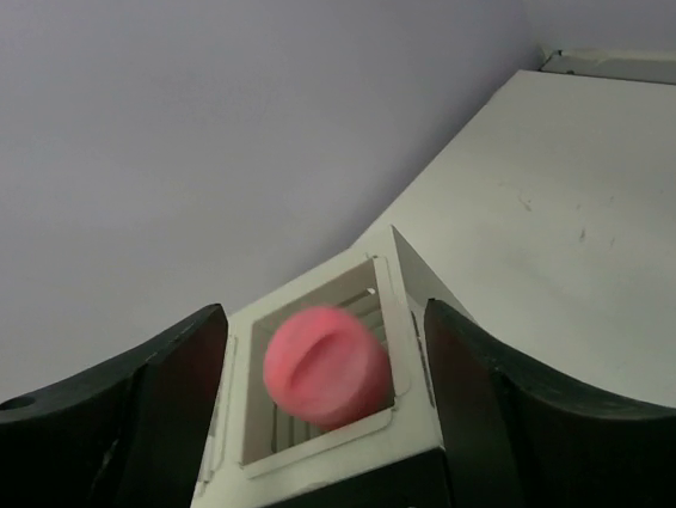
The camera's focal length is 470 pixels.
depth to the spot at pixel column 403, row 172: 46.7 centimeters.
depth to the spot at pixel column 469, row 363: 9.8 centimeters.
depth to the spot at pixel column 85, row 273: 37.6 centimeters.
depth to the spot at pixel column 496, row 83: 47.5 centimeters.
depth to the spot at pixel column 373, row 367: 17.5 centimeters.
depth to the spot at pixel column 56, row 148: 33.6 centimeters.
